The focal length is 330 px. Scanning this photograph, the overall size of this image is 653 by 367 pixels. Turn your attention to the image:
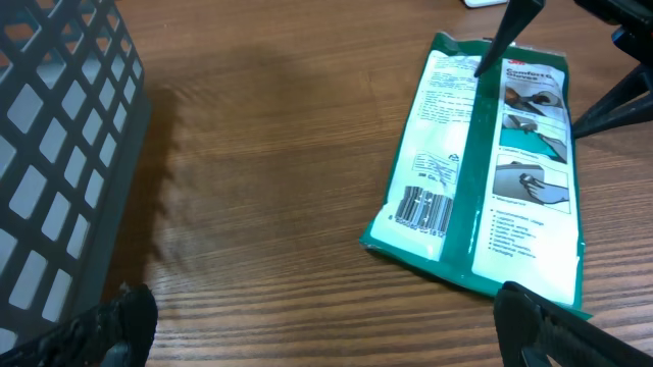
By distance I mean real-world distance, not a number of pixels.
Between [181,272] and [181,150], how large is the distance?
127 millimetres

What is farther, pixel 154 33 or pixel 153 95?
pixel 154 33

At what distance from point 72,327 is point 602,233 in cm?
29.5

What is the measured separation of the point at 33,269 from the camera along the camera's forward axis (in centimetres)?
16.6

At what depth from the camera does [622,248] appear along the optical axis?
8.80 inches

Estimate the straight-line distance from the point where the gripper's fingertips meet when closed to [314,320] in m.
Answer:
0.129

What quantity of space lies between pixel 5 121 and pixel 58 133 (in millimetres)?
39

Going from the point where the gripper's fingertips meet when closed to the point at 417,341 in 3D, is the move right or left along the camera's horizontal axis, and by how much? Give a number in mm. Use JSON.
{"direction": "right", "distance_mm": 55}

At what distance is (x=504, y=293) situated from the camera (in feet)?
0.291

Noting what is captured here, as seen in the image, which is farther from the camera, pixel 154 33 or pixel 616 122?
pixel 154 33

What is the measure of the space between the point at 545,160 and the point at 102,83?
1.113 ft

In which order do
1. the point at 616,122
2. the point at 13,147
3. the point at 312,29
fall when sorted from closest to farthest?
the point at 13,147, the point at 616,122, the point at 312,29

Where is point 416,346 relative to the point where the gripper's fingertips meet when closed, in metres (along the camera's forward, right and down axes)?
(0.103, 0.054, 0.064)

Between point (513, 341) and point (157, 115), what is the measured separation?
36.7 centimetres

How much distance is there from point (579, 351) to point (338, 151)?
0.804ft

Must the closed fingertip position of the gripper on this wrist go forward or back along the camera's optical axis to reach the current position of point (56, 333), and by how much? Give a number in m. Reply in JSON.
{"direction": "back", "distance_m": 0.030}

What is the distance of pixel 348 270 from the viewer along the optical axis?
230 millimetres

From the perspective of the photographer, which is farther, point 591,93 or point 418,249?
point 591,93

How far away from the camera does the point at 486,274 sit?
209 mm

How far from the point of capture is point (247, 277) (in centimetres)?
23.3

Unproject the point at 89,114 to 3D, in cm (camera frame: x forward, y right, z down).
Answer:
(22.5, -16.4, -4.8)

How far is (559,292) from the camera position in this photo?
0.657ft

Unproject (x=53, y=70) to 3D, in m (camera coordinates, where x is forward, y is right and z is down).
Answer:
(0.197, -0.165, -0.068)

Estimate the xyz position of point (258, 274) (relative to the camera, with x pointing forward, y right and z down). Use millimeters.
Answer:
(233, -49, 64)

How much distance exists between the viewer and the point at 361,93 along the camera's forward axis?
343 millimetres

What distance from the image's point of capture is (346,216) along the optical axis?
0.256 m

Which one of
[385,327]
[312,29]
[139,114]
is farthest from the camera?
[312,29]
